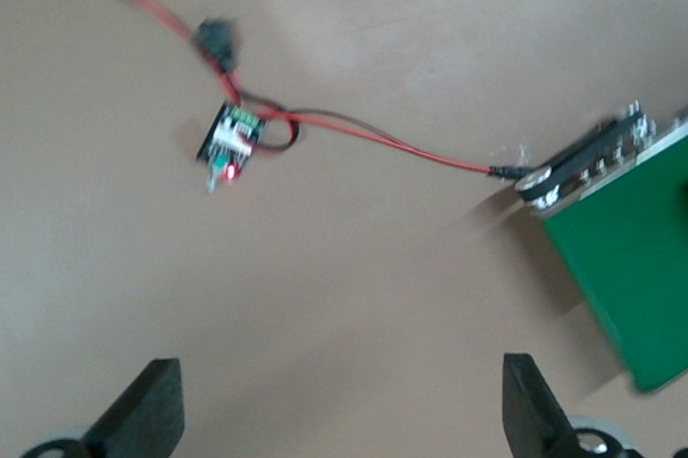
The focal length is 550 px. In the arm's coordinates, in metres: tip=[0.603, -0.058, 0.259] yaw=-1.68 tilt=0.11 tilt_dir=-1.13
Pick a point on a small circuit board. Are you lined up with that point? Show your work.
Small circuit board: at (233, 134)
Going straight down, the gripper lands at: (336, 232)
Offset right in the image ≈ -0.076 m
Offset up in the image ≈ 0.078 m
Image right, in the arm's axes = (cos(yaw), sin(yaw)) = (cos(-1.68), sin(-1.68)) = (-0.109, -0.994)
Image up, in the arm's axes = (-sin(yaw), cos(yaw)) = (0.994, -0.109)
Move = offset right · image right + offset up · image up = -0.076 · (-0.109, -0.994) + 0.078 · (0.994, -0.109) = (0.086, 0.067) m
New position = tip + move = (0.603, -0.058) + (0.086, 0.067) = (0.689, 0.009) m
Length of the move = √(0.086² + 0.067²) = 0.109 m
Lined up (within 0.02 m)? 0.109 ≥ 0.02, so no
